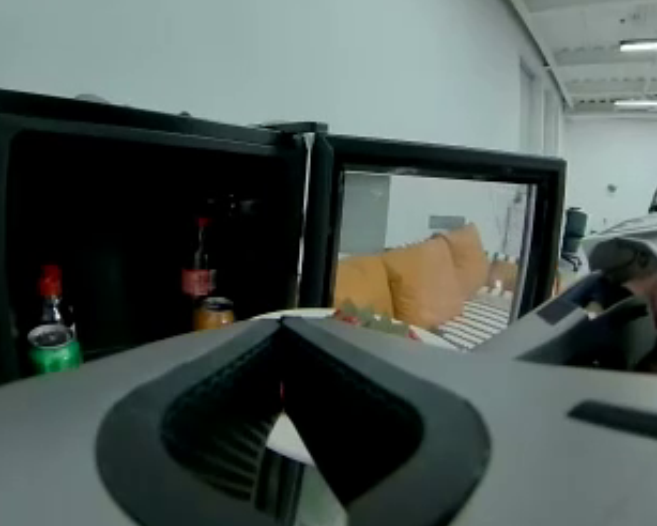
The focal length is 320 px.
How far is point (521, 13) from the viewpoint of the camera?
2.35 metres

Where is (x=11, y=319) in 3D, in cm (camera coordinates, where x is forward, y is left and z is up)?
(22.0, 27.3, -7.5)

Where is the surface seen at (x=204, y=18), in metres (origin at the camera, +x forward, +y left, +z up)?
(0.627, 0.314, 0.622)

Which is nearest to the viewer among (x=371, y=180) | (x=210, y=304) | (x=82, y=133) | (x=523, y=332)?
(x=523, y=332)

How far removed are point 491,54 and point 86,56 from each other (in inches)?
106.90

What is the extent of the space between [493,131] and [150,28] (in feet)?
8.21

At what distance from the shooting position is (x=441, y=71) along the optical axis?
1.56 meters

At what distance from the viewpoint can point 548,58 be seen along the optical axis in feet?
10.75

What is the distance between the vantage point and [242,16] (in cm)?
69.9

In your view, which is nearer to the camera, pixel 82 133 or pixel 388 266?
pixel 82 133

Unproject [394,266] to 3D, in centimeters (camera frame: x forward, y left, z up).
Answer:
(46.3, -9.1, -0.6)

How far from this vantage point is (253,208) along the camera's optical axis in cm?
43.2

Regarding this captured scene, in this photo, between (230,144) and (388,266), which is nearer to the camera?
(230,144)

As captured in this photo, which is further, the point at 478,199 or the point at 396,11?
the point at 396,11

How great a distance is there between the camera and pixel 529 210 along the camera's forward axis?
46.2cm

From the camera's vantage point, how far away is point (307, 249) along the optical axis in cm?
39.3

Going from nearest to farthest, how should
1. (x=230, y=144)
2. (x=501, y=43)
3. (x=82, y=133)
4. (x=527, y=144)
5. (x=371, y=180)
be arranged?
1. (x=82, y=133)
2. (x=230, y=144)
3. (x=371, y=180)
4. (x=501, y=43)
5. (x=527, y=144)

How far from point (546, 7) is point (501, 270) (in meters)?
3.46

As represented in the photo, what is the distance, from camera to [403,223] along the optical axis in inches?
17.45

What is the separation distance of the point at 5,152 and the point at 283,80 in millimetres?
856

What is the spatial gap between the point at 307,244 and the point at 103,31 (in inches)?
26.40

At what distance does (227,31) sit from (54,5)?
45.7 cm

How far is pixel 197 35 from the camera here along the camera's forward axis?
24.98 inches
